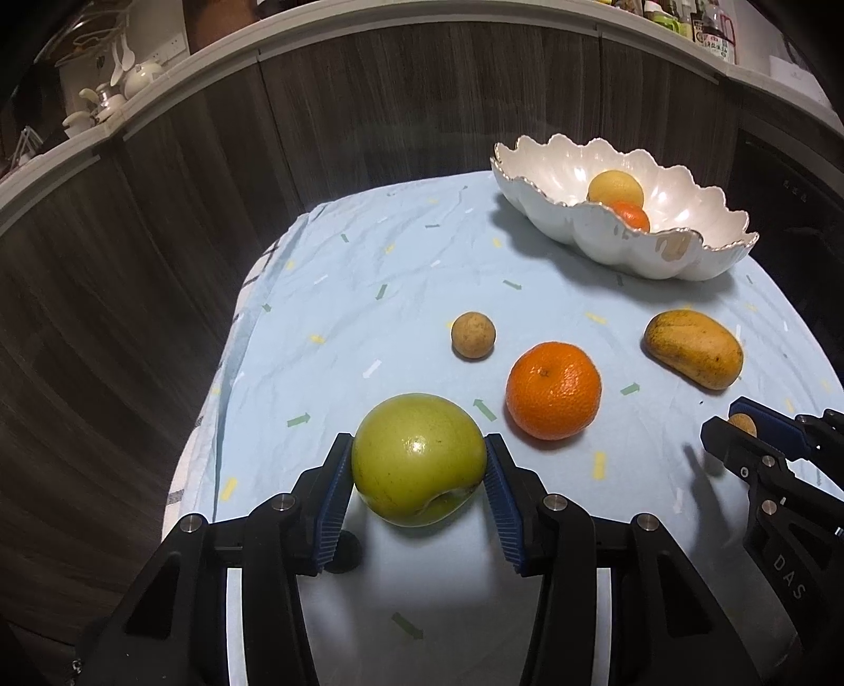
- Tell me whether the green apple at x=417, y=451 needs to go down or up in the image to reach the light blue cloth at x=344, y=322.
= up
- In the picture, would the green apple at x=417, y=451 be moved right or left to get to the yellow fruit at x=611, y=187?
= right
- In comparison to the light blue cloth at x=344, y=322, how is the green apple at x=417, y=451 placed relative to the camera: closer or farther?
= closer
- If the robot picked up the white scalloped bowl at x=560, y=168, would it need to carry it left or right to reach the green apple at x=417, y=451?
= left
- Tell me whether the green apple at x=417, y=451 has to head closer to the camera or farther from the camera to reach the yellow fruit at x=611, y=187.
= farther
- Is the green apple at x=417, y=451 under 2 cm wide? Return a boolean.
= False
